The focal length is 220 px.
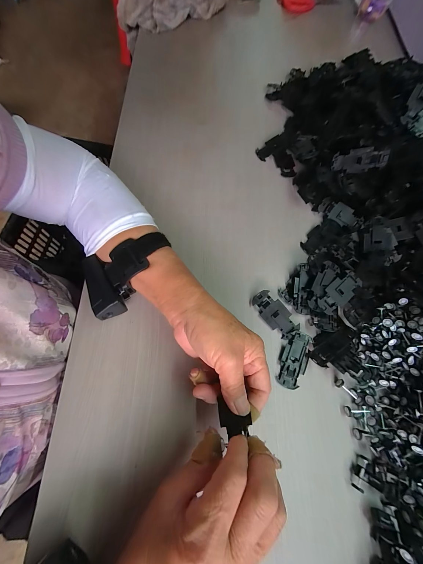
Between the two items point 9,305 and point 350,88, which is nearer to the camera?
point 9,305

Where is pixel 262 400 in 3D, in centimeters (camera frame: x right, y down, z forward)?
(4.7, 10.9, 20.3)

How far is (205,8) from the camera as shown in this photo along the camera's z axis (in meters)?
0.448

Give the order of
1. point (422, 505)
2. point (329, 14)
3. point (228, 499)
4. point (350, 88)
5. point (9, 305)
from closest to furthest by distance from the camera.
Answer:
point (228, 499) → point (9, 305) → point (422, 505) → point (350, 88) → point (329, 14)

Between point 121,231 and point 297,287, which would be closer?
point 121,231

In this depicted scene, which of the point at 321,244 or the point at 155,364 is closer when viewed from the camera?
the point at 155,364

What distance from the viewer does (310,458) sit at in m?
0.231

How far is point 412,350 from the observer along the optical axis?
236mm

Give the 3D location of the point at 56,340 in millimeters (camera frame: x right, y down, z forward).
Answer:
(-163, 61, 230)

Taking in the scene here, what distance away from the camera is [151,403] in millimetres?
241

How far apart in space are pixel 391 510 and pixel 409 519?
0.015m

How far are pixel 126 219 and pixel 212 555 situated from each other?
0.837 ft

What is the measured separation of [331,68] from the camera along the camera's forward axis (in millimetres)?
382

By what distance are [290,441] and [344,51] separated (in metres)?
0.777

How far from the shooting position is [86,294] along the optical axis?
246mm

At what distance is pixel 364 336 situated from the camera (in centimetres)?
26.9

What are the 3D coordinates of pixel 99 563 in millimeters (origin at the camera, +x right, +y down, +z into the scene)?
(-94, 237, 184)

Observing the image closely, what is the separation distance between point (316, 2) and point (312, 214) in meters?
0.598

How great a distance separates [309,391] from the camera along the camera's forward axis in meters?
0.251

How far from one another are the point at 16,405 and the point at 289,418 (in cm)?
26.1

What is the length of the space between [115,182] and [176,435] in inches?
11.02

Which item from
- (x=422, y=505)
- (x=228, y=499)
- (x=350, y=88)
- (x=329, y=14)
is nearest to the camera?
(x=228, y=499)

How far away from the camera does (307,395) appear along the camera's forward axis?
250 millimetres
